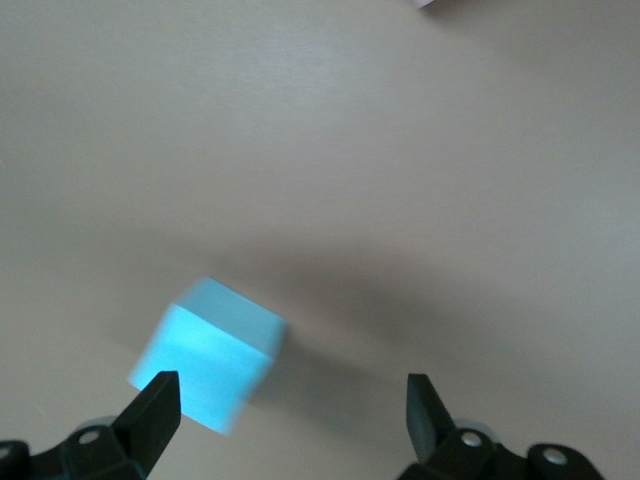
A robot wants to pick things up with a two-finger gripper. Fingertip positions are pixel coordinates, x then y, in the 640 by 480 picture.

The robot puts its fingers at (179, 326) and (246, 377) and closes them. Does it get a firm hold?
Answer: No

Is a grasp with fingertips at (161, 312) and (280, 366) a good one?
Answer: Yes

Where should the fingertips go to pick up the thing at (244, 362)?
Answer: [[159, 318], [269, 379]]

